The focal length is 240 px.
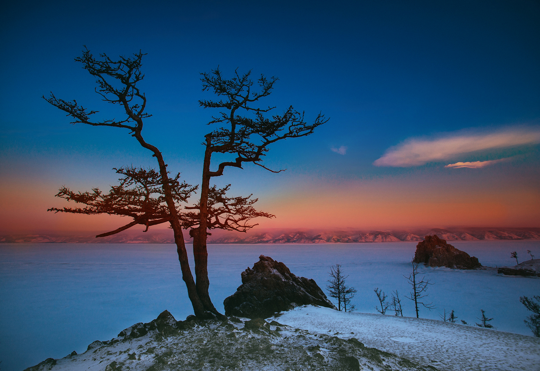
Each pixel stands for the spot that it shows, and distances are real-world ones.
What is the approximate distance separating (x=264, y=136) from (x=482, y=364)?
10280 mm

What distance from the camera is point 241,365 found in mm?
5672

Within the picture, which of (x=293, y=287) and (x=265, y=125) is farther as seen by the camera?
(x=293, y=287)

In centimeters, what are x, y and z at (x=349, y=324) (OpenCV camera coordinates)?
(386, 670, 1179)

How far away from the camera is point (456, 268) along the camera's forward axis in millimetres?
65438

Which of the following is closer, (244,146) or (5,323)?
(244,146)

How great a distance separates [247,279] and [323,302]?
612 cm

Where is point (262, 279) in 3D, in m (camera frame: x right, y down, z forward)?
(-0.57, 6.98, 18.17)

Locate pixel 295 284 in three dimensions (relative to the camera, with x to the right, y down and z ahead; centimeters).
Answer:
(200, 771, 1892)

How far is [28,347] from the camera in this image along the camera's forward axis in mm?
23594

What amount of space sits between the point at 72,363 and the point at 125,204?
465 cm

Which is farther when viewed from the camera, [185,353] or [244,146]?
[244,146]

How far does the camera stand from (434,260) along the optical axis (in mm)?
68688

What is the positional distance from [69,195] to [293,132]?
8145 millimetres

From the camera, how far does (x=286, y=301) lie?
17234 mm

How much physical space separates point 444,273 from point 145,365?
75898mm

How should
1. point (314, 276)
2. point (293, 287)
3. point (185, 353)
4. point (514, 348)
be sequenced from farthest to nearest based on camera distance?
point (314, 276) > point (293, 287) > point (514, 348) > point (185, 353)

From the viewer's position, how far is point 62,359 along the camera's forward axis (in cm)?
725

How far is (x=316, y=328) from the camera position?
35.8 ft

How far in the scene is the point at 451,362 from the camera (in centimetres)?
678

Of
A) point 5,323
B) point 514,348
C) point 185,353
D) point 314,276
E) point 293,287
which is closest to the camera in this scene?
point 185,353

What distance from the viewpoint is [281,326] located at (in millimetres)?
9398

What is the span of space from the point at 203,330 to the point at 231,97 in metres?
8.95
